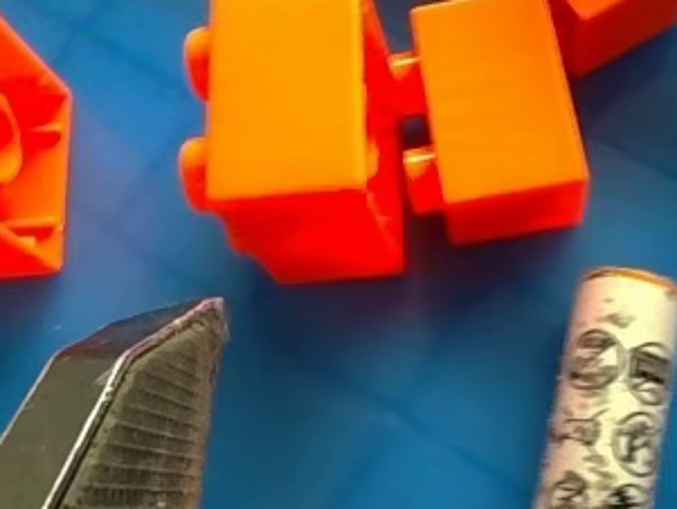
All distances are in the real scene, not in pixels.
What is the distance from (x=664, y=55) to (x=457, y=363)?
0.202ft

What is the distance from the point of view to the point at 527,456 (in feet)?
0.413

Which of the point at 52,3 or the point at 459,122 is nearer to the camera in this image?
the point at 459,122

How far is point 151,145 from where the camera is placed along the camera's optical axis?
6.07 inches

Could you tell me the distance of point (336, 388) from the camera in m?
0.134

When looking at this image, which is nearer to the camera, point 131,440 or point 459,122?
point 131,440

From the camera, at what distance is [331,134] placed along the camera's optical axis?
0.113 metres

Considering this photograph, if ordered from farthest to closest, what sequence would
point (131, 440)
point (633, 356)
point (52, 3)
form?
point (52, 3) > point (633, 356) > point (131, 440)

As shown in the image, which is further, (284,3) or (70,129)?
(70,129)

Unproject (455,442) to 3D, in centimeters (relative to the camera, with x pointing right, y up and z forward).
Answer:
(1.7, -2.7, 12.8)

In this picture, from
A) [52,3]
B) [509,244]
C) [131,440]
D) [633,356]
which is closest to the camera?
[131,440]

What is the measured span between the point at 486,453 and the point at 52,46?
0.345 feet

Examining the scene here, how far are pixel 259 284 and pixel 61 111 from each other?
0.048 metres

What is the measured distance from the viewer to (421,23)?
13.0 centimetres

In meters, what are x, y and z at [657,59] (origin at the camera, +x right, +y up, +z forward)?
(0.053, 0.032, 0.142)

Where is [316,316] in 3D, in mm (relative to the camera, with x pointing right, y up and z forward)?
(-3, -10, 139)

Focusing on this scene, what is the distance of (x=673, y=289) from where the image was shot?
116 mm

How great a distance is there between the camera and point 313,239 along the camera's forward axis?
12.5cm

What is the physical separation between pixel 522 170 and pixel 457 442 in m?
0.040

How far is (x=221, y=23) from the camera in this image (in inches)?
4.85

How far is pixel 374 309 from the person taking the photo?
0.137 m

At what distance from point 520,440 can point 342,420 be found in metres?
0.026

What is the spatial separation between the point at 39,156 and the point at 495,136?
0.251ft
